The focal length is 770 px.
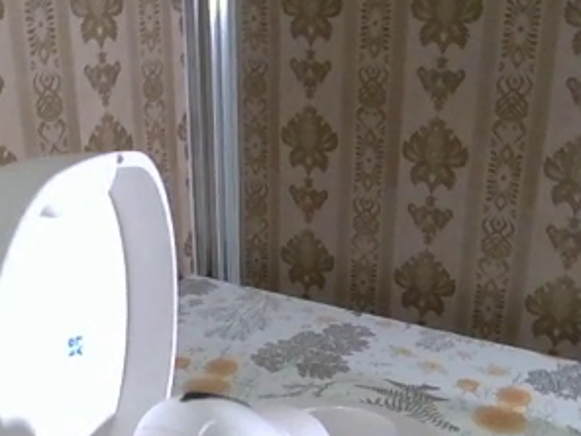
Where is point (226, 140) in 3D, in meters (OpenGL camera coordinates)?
(-0.071, 0.084, -0.873)

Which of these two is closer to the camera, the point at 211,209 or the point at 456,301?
the point at 456,301

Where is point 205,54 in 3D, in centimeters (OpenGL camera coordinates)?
(-9.1, 17.2, -84.3)

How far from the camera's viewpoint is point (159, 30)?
810 mm

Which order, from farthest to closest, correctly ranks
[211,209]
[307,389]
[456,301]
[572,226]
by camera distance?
[211,209] → [456,301] → [572,226] → [307,389]

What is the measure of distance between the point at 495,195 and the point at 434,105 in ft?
0.34

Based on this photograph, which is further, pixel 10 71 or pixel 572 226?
pixel 572 226

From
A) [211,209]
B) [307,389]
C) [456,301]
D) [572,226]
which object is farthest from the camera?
[211,209]

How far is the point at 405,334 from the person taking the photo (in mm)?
735

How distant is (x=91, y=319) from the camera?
9.2cm

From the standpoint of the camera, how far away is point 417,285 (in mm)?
810

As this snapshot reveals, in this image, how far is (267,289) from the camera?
0.92 metres

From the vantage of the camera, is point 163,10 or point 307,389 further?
point 163,10

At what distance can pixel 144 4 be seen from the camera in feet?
2.58

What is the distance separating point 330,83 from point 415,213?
15.9 cm

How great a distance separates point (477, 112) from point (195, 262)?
0.37 meters

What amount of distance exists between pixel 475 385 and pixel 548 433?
82 millimetres

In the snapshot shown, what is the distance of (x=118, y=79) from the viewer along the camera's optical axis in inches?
30.20

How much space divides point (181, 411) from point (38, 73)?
2.105ft

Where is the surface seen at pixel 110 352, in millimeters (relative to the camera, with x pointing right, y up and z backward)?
(-23, -18, -98)

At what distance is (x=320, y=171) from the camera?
838 mm

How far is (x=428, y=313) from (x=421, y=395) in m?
0.20

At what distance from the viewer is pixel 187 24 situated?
84.2cm
